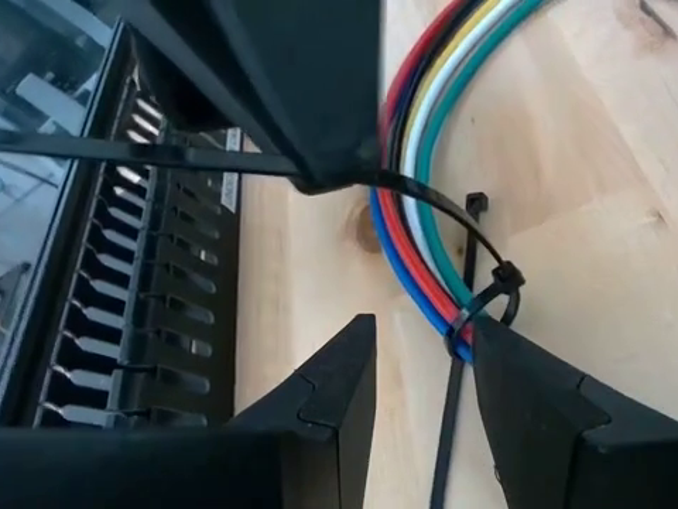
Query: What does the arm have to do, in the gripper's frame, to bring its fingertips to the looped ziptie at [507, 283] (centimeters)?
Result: Right 2.4 centimeters, then up 0.2 centimeters, then forward 2.8 centimeters
